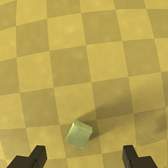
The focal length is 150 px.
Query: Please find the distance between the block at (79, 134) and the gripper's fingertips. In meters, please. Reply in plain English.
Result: Straight-line range from the fingertips to the block at (79, 134): 0.019 m.
